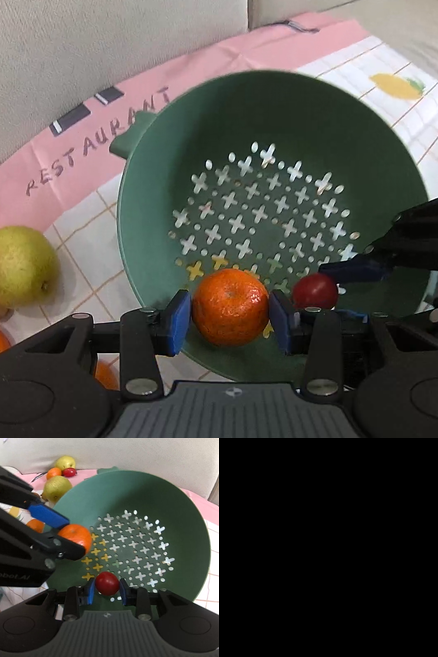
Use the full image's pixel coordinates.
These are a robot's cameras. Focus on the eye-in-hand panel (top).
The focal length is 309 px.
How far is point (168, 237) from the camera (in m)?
0.219
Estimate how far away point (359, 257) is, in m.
0.182
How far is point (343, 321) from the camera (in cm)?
10.0
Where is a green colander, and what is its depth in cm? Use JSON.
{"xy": [376, 122], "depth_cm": 19.9}
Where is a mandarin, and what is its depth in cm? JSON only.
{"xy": [230, 306], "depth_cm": 14.1}
